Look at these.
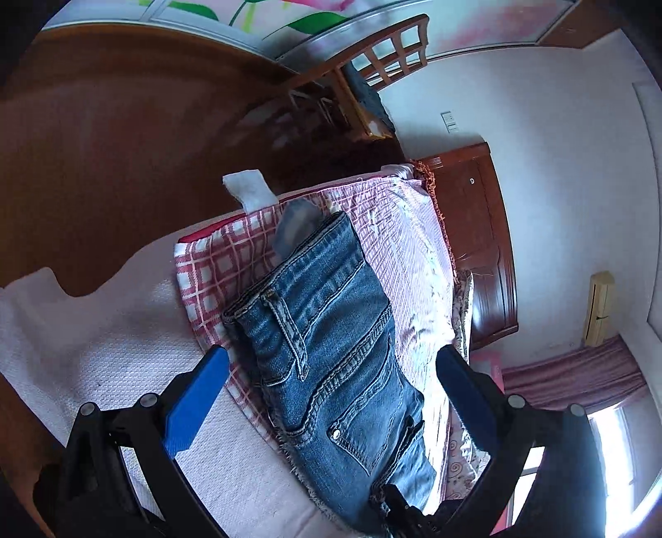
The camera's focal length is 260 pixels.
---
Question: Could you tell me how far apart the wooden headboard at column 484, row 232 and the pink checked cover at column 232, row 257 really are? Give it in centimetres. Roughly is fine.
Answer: A straight line from the wooden headboard at column 484, row 232 to the pink checked cover at column 232, row 257 would be 210 cm long.

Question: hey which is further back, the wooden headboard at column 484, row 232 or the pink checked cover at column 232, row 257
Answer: Of the two, the wooden headboard at column 484, row 232 and the pink checked cover at column 232, row 257, the farther is the wooden headboard.

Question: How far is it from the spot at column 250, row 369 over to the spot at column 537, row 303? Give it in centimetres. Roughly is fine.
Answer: Measured point to point, the spot at column 250, row 369 and the spot at column 537, row 303 are 269 cm apart.

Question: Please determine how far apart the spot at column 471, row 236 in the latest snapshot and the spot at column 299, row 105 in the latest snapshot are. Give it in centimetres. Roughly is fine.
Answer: The distance of the spot at column 471, row 236 in the latest snapshot from the spot at column 299, row 105 in the latest snapshot is about 156 cm.

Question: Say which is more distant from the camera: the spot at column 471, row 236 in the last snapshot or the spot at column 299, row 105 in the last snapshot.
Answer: When the spot at column 471, row 236 in the last snapshot and the spot at column 299, row 105 in the last snapshot are compared by camera distance, the farther is the spot at column 471, row 236 in the last snapshot.

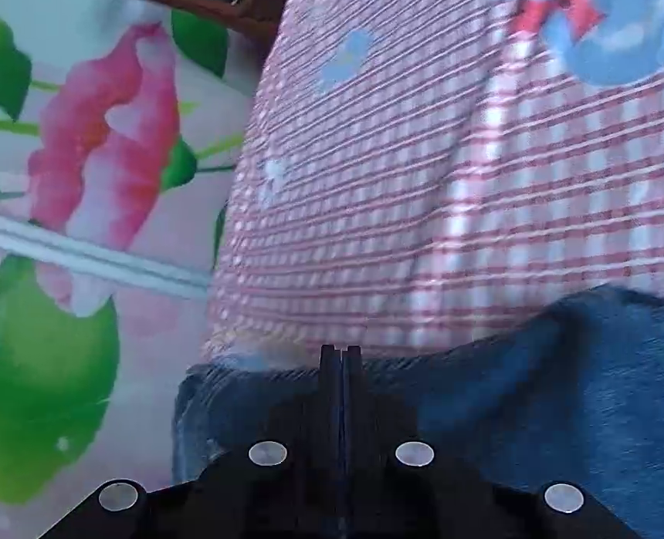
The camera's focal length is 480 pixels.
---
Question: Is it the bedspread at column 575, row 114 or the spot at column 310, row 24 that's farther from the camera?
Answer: When the bedspread at column 575, row 114 and the spot at column 310, row 24 are compared by camera distance, the farther is the spot at column 310, row 24.

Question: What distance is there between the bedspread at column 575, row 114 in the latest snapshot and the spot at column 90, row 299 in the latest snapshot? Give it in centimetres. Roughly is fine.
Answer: Taking depth into account, the bedspread at column 575, row 114 in the latest snapshot and the spot at column 90, row 299 in the latest snapshot are 116 cm apart.

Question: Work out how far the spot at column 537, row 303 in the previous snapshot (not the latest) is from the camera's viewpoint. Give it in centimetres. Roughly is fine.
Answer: The distance from the camera to the spot at column 537, row 303 in the previous snapshot (not the latest) is 186 cm.

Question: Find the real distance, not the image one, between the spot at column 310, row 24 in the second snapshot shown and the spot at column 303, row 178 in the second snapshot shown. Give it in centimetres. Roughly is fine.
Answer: Taking depth into account, the spot at column 310, row 24 in the second snapshot shown and the spot at column 303, row 178 in the second snapshot shown are 17 cm apart.

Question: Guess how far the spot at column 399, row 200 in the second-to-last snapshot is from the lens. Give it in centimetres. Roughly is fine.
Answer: In camera coordinates, the spot at column 399, row 200 in the second-to-last snapshot has a depth of 65 cm.

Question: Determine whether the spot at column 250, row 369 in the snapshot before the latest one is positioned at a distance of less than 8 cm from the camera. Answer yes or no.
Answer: no

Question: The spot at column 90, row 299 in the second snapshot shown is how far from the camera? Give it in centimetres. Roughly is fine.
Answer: Looking through the camera, the spot at column 90, row 299 in the second snapshot shown is about 108 cm away.

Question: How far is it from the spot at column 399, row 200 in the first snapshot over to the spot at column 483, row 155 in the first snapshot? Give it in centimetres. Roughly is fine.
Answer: The segment joining the spot at column 399, row 200 in the first snapshot and the spot at column 483, row 155 in the first snapshot has a length of 148 cm.

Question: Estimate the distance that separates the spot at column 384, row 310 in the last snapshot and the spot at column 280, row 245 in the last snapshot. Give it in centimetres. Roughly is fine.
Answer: From the spot at column 384, row 310 in the last snapshot to the spot at column 280, row 245 in the last snapshot it is 13 cm.

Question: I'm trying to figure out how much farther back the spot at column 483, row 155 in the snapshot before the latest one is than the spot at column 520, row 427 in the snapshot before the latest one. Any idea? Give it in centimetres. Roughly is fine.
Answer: Compared with the spot at column 520, row 427 in the snapshot before the latest one, the spot at column 483, row 155 in the snapshot before the latest one is farther from the lens by 146 cm.

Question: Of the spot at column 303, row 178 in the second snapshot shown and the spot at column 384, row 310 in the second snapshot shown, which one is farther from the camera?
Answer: Comparing the spot at column 384, row 310 in the second snapshot shown with the spot at column 303, row 178 in the second snapshot shown, the object at greater depth is the spot at column 303, row 178 in the second snapshot shown.

